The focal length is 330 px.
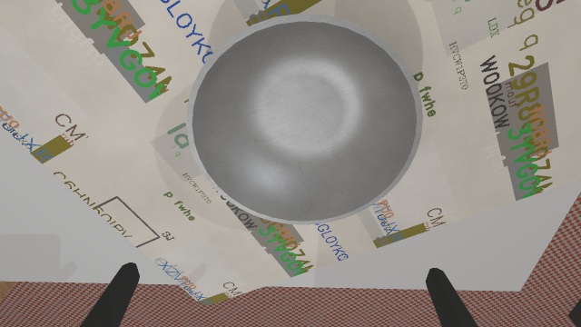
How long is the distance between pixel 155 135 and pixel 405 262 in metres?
0.215

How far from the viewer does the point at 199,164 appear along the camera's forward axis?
0.181 meters

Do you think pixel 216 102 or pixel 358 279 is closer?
pixel 216 102

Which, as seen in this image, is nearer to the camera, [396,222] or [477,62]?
[477,62]

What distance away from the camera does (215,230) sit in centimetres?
25.6

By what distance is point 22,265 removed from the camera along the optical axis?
285 millimetres

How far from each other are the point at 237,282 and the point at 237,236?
5.5 cm

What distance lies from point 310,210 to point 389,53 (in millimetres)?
103

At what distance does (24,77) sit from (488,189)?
0.300 metres

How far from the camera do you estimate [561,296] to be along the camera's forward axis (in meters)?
1.574

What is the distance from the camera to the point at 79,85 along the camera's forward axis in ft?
0.638

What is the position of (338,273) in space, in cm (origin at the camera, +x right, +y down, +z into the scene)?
(4.0, 9.4, 28.3)

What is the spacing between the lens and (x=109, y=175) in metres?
0.230

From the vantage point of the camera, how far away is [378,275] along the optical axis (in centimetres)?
28.3

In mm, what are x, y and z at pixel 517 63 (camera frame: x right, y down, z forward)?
(125, -55, 183)

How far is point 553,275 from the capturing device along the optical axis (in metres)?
1.494

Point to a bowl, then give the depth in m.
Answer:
(304, 119), 0.199 m

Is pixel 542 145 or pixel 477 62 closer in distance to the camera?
pixel 477 62
